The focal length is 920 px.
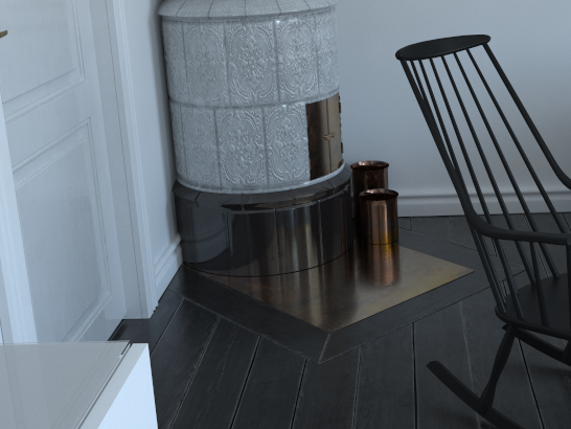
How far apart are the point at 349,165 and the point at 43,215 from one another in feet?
6.11

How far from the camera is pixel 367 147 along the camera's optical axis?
4183 mm

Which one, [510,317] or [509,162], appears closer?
[510,317]

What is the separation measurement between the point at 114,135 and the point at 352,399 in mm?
1213

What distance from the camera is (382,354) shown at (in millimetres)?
2971

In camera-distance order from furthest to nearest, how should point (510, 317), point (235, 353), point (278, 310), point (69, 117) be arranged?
point (278, 310)
point (235, 353)
point (69, 117)
point (510, 317)

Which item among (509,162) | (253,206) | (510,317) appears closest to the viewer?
(510,317)

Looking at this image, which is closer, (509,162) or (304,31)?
(304,31)

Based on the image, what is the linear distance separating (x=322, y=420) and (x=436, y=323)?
2.29ft

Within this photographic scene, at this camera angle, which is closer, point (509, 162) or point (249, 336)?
point (249, 336)

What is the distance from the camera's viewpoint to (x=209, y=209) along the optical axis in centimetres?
365

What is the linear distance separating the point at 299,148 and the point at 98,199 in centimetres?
85

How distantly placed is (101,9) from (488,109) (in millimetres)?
1835

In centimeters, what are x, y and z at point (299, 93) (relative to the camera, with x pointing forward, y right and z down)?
(353, 6, -47)

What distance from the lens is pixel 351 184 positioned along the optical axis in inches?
167

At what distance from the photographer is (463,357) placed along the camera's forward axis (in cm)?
291

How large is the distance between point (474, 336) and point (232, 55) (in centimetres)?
135

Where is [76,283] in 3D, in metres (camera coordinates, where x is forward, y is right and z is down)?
(2.90, -0.64, 0.21)

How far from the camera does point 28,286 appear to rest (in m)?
2.35

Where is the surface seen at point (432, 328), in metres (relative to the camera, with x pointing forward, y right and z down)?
(3.12, 0.50, 0.38)

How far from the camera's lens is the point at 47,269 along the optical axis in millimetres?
2677

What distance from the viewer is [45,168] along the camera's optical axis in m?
2.67

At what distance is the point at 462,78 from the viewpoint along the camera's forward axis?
403cm
